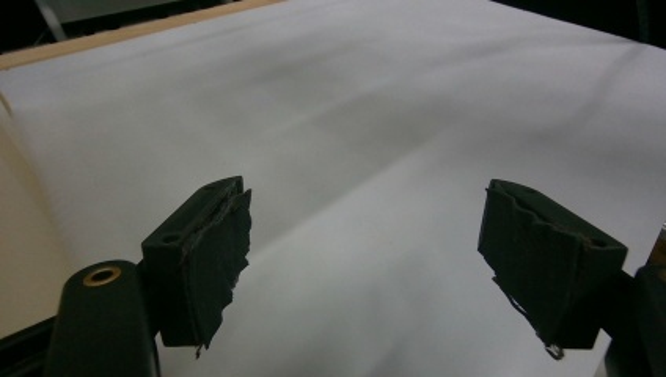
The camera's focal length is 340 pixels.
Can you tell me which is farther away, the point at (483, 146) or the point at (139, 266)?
point at (483, 146)
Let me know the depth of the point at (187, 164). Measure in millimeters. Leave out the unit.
249
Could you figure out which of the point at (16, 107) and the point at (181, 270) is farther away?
point at (16, 107)
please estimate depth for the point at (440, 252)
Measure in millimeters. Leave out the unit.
202
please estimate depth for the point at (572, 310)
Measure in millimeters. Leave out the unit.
69
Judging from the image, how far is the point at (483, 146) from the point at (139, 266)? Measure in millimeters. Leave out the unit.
266
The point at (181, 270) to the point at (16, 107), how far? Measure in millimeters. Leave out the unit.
346
